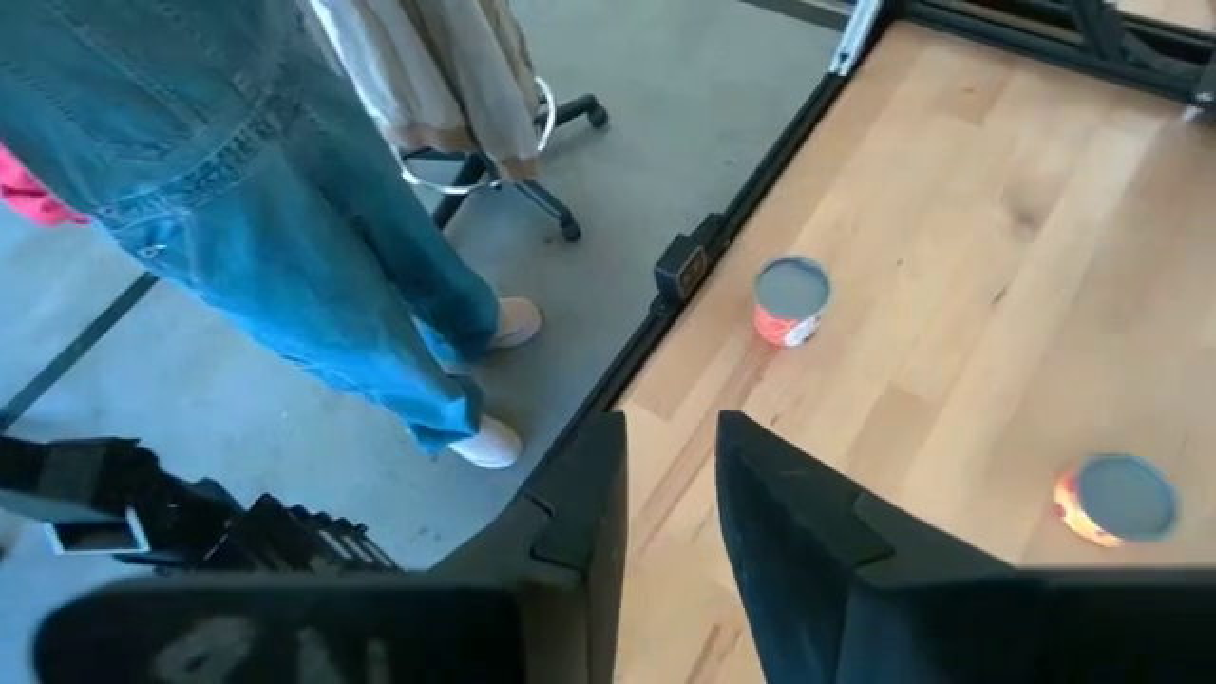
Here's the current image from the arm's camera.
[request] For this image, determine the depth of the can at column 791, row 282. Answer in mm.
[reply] 532 mm.
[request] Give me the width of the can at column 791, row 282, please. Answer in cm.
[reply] 6.0 cm.
